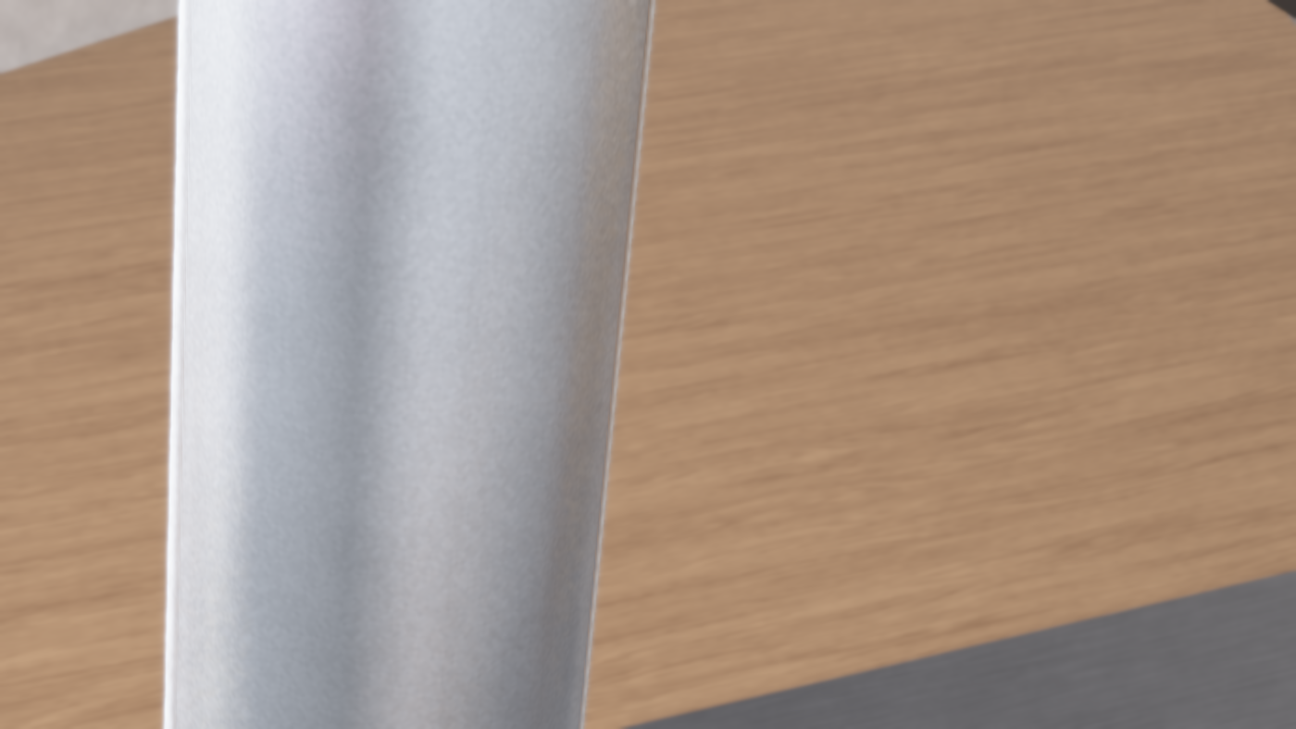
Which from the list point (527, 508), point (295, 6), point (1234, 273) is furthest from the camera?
point (1234, 273)

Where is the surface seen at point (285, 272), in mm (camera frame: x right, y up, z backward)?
(-35, 9, -183)

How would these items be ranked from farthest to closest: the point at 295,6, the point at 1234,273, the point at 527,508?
the point at 1234,273 > the point at 527,508 > the point at 295,6

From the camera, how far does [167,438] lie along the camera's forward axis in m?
2.31

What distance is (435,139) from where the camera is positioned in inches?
7.00

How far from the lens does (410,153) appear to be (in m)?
0.18

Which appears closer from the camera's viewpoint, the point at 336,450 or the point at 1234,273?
the point at 336,450

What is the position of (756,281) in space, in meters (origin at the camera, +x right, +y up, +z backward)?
(0.153, 0.117, -2.659)

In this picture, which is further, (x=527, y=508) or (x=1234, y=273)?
(x=1234, y=273)

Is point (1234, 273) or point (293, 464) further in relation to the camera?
point (1234, 273)

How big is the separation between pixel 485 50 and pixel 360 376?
3.4cm

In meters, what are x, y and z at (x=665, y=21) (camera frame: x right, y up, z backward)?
(0.034, 0.682, -3.758)

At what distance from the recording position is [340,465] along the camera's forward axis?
0.19 m

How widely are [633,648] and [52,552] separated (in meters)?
0.68

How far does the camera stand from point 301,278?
0.18m

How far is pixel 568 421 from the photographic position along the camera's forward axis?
0.645 ft

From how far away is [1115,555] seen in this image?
201.8cm

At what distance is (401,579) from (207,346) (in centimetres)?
3.1

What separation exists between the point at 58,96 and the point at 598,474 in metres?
3.46

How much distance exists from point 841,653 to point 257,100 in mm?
1742

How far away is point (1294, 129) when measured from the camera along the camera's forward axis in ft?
10.26

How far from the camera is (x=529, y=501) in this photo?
0.20 meters

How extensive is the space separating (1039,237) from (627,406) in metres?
0.77
